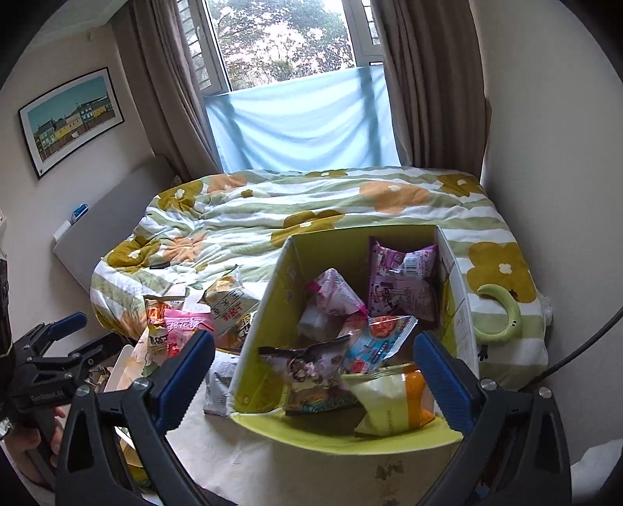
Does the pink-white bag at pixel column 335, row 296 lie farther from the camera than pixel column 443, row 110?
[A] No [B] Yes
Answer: A
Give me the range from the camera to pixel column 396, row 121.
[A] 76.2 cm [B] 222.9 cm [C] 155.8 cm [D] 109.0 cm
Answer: D
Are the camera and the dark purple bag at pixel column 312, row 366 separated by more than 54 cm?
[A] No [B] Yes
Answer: A
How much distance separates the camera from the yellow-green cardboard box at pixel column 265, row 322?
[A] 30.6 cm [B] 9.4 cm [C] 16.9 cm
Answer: A
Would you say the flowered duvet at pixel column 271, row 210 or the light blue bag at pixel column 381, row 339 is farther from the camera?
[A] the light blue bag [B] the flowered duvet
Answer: B
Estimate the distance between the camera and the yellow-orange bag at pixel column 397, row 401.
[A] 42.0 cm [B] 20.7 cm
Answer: B
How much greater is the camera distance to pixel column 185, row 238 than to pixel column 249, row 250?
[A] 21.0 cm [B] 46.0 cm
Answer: A
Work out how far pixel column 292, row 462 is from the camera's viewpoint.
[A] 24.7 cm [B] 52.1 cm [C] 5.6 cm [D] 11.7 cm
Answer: A
